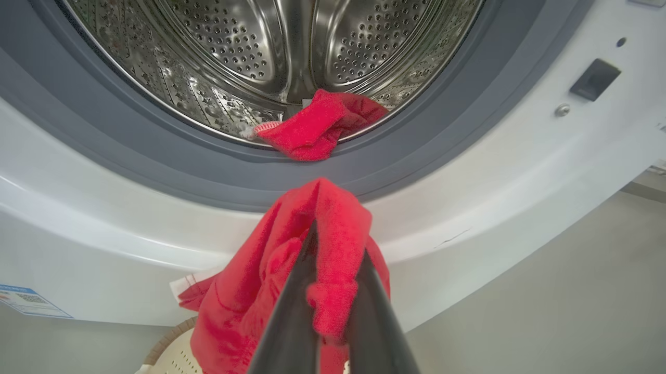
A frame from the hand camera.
What's the range from the camera to the perforated steel drum seen at [250, 52]? (Unit: inches)
Answer: ~18.0 in
What is the depth value of the point at [500, 193]? (Unit: inches)
Answer: ~8.5 in
Given 10 in, is the point at [551, 129] nearer the camera than that? Return a boolean.
Answer: true
please estimate depth for the point at [462, 291]
(Unit: inches)
Answer: ~13.2 in
